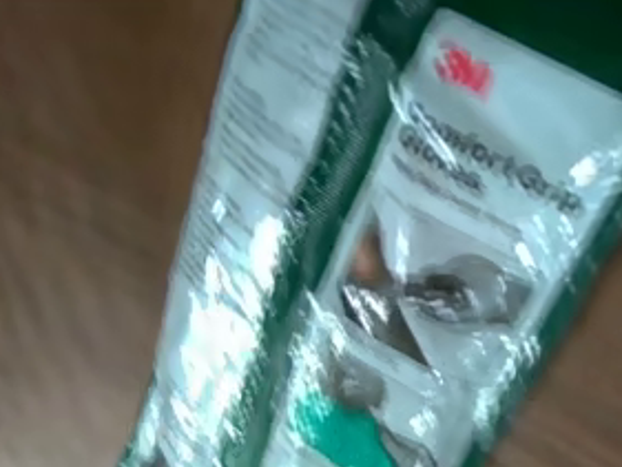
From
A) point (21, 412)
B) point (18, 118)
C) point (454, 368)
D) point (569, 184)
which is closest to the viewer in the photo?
point (569, 184)

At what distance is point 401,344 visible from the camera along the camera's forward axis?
20.4 cm

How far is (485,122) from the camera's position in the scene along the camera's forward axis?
182 millimetres

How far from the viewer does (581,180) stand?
6.70 inches

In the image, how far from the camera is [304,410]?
23.2cm

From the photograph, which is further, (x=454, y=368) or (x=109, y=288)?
(x=109, y=288)

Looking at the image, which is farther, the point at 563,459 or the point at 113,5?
the point at 113,5

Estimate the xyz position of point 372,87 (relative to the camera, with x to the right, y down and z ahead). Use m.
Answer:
(0.018, -0.040, 0.203)

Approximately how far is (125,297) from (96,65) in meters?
0.093

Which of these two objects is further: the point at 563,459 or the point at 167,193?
the point at 167,193

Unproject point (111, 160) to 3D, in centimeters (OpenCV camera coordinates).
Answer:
(-7.7, -2.8, 30.6)

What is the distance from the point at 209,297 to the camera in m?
0.261

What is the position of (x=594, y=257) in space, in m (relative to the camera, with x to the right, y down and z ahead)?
(0.072, 0.006, 0.173)

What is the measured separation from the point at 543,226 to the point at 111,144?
18.9 centimetres

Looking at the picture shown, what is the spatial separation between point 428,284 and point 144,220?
0.457ft

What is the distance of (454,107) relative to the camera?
0.187 m

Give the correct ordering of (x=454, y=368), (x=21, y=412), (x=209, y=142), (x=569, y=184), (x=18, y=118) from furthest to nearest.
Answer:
(x=21, y=412) → (x=18, y=118) → (x=209, y=142) → (x=454, y=368) → (x=569, y=184)

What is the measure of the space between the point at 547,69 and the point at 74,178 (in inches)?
8.62

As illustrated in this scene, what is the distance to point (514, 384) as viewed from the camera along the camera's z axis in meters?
0.192

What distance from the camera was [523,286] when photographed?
184 millimetres

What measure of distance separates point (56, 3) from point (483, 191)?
0.209 m

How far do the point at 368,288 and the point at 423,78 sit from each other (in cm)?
6.2

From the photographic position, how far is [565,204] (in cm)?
17.4
